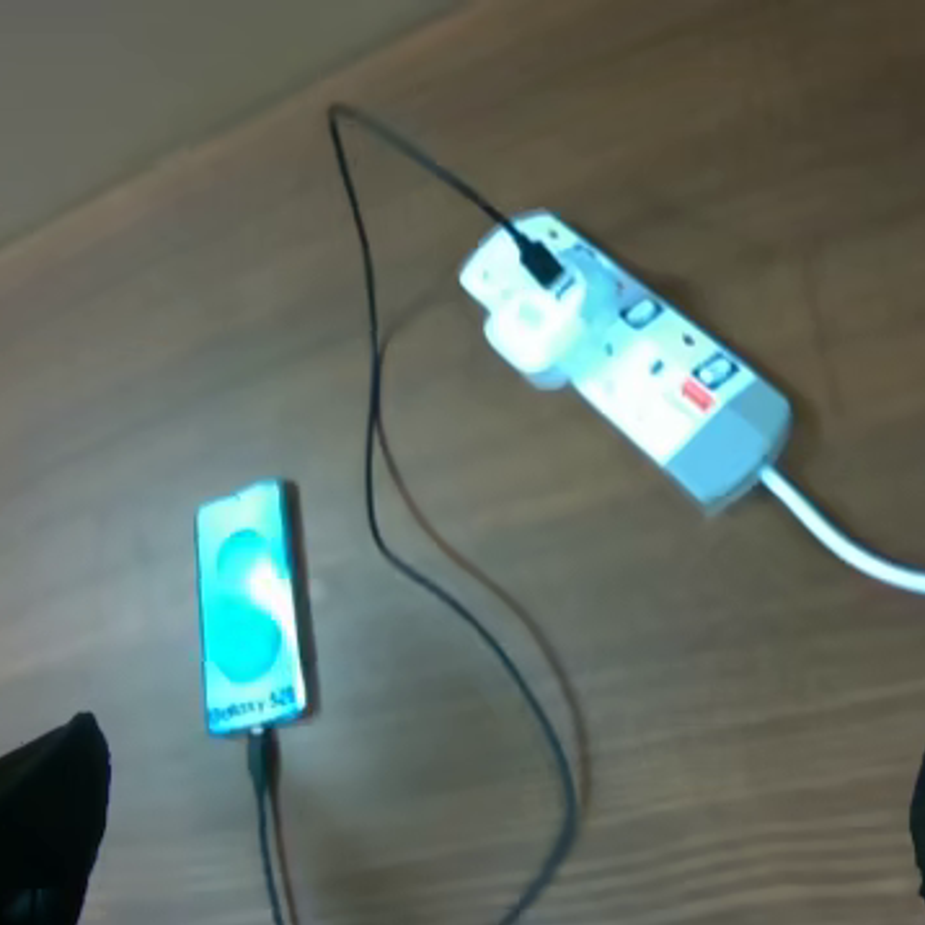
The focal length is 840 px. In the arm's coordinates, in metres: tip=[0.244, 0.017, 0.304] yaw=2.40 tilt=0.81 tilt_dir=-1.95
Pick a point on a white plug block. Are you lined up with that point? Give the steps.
White plug block: pixel (598, 337)
Where the gripper would land if lowered vertically: (761, 749)
Error right in the image ≈ -0.063 m
Error up in the image ≈ 0.201 m
Image right, in the arm's axes = (cos(yaw), sin(yaw)) = (cos(2.40), sin(2.40)) = (-0.737, 0.675)
Image up, in the arm's axes = (-sin(yaw), cos(yaw)) = (-0.675, -0.737)
Move = error right × image right + error up × image up = -0.063 × (-0.737, 0.675) + 0.201 × (-0.675, -0.737) = (-0.089, -0.191) m
Goal = tip + move = (0.244, 0.017) + (-0.089, -0.191) = (0.155, -0.174) m
Distance to move = √((-0.089)² + (-0.191)²) = 0.211 m
Lined up (within 0.02 m)? 0.211 ≥ 0.02, so no
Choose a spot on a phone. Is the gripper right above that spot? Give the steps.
Phone: pixel (251, 592)
Where the gripper would land if lowered vertically: (761, 749)
Error right in the image ≈ -0.287 m
Error up in the image ≈ 0.084 m
Image right, in the arm's axes = (cos(yaw), sin(yaw)) = (cos(2.40), sin(2.40)) = (-0.737, 0.675)
Image up, in the arm's axes = (-sin(yaw), cos(yaw)) = (-0.675, -0.737)
Move = error right × image right + error up × image up = -0.287 × (-0.737, 0.675) + 0.084 × (-0.675, -0.737) = (0.155, -0.256) m
Goal = tip + move = (0.244, 0.017) + (0.155, -0.256) = (0.399, -0.239) m
Distance to move = √(0.155² + (-0.256)²) = 0.299 m
Lined up (within 0.02 m)? 0.299 ≥ 0.02, so no
